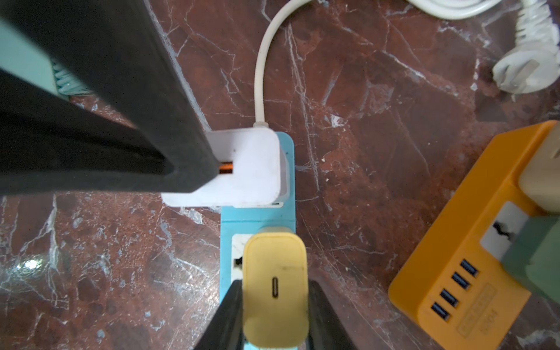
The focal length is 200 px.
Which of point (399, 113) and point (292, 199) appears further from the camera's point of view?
point (399, 113)

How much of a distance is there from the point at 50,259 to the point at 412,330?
0.287 meters

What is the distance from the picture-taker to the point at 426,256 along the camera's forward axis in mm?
139

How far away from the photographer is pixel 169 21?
0.580 feet

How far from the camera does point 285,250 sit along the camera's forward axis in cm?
8.4

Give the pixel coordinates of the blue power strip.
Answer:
[257, 223]

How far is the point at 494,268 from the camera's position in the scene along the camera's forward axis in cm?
12.2

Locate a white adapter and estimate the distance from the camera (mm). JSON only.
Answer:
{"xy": [251, 169], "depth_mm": 77}

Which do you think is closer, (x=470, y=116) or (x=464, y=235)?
(x=464, y=235)

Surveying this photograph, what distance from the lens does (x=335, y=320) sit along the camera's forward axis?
6.9cm

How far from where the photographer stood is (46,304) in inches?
6.00

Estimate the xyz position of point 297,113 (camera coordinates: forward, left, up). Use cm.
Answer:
(16.6, -2.0, 5.0)

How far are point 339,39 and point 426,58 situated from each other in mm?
77

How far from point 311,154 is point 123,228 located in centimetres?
16.2

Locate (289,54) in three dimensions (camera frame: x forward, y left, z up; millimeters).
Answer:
(172, -14, 100)

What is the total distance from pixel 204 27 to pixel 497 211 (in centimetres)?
25.6

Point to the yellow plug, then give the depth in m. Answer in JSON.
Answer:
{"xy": [274, 290], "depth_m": 0.082}

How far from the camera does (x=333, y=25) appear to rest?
17.4cm

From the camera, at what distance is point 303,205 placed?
0.519 feet
